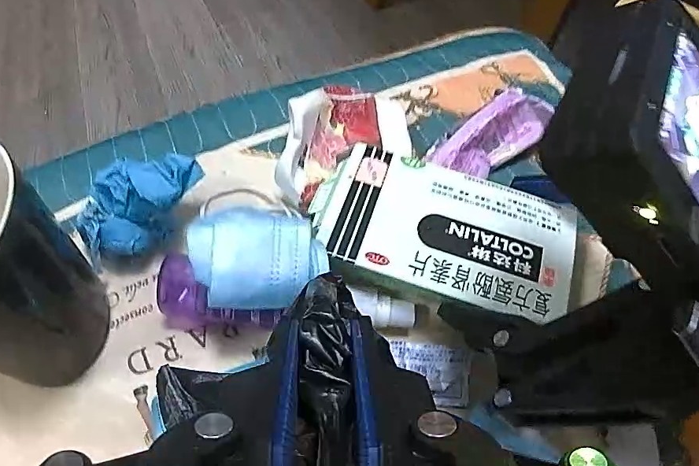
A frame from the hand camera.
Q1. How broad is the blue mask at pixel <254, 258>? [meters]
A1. 0.058 m

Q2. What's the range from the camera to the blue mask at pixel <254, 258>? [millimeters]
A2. 196 mm

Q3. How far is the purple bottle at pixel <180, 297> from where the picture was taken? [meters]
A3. 0.224 m

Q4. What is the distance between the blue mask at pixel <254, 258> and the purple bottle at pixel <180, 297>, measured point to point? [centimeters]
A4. 5.4 cm

